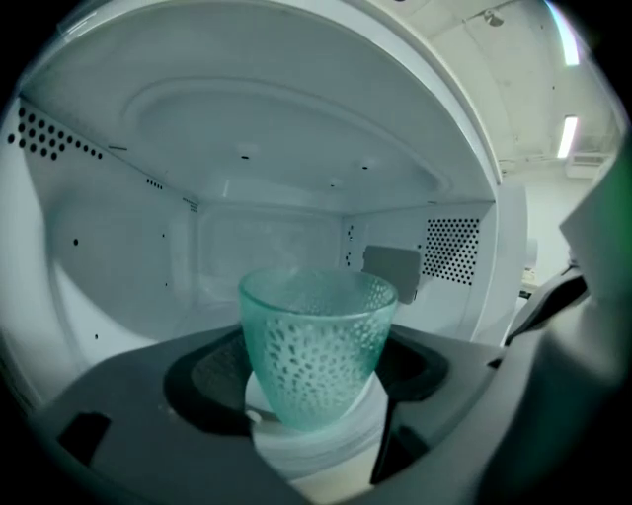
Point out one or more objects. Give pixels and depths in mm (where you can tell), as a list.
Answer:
- white turntable [272, 447]
- cup [316, 345]: 46 mm

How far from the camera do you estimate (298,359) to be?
1.86 inches

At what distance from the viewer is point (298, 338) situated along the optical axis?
46 mm

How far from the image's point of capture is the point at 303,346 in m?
0.046
